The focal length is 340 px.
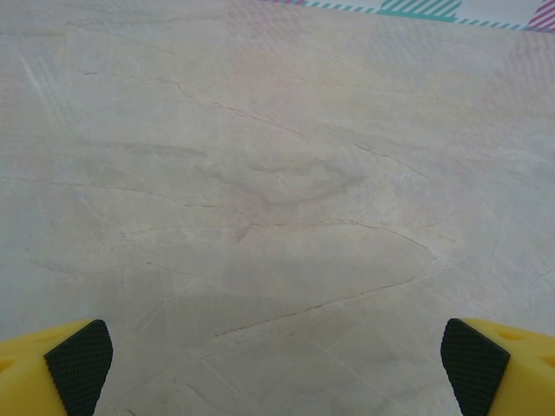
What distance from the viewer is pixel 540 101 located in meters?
0.278

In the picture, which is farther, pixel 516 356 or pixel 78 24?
pixel 78 24

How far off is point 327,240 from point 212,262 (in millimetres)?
60

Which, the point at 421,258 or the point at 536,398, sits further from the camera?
the point at 421,258

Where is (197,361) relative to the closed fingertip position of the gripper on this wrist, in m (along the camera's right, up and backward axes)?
(-0.031, -0.027, -0.045)

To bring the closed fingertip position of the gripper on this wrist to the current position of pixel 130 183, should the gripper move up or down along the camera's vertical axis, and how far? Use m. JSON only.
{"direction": "up", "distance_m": 0.050}

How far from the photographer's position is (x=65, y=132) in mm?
208

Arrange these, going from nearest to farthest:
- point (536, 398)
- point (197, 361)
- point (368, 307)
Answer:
point (536, 398), point (197, 361), point (368, 307)

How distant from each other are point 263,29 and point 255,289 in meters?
0.252

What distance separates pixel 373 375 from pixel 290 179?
0.362 feet

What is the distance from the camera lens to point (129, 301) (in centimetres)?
15.0

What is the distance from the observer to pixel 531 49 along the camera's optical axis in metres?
0.334

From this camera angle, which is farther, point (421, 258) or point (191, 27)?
point (191, 27)

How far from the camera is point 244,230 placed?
178 mm

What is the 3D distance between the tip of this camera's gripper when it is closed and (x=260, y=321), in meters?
0.059

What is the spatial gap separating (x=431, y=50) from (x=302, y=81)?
14.1 centimetres

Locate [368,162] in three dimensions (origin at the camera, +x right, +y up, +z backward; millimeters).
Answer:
(61, 30, -216)

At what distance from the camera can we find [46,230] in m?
0.167

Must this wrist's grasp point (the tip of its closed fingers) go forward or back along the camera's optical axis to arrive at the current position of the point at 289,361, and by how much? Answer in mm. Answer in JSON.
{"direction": "forward", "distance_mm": 48}

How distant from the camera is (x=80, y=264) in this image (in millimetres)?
158

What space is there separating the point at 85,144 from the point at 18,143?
1.48 inches

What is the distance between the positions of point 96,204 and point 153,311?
70 mm

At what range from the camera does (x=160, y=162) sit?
0.656 ft

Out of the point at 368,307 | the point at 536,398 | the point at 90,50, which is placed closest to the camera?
the point at 536,398

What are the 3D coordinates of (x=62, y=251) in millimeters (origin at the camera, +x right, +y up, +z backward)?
(-100, -20, -161)

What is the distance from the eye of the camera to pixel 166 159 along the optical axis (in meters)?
0.202

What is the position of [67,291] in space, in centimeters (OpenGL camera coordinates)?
(-9.1, -3.7, -15.0)
